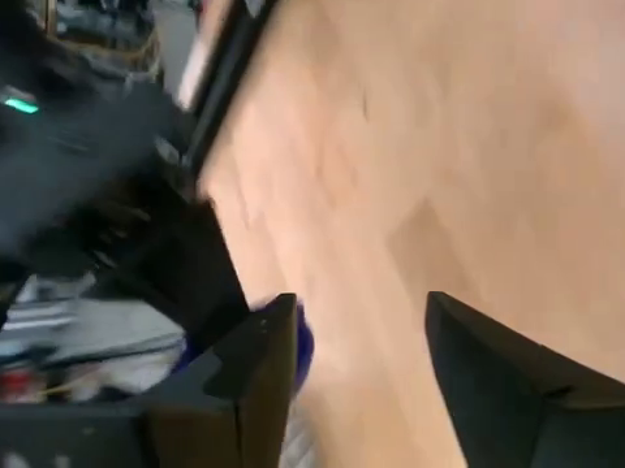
* **camera-to-point (147, 220) distance:** 16.1 centimetres.
* **camera-to-point (496, 255) distance:** 22.6 centimetres.
* **point (597, 215) range from camera:** 18.4 centimetres.
* **depth of point (246, 338):** 7.7 centimetres.
* **sensor-to-point (469, 105) distance:** 24.1 centimetres.
* **point (327, 337) depth estimate:** 35.8 centimetres.
* **point (374, 304) depth estimate:** 30.8 centimetres.
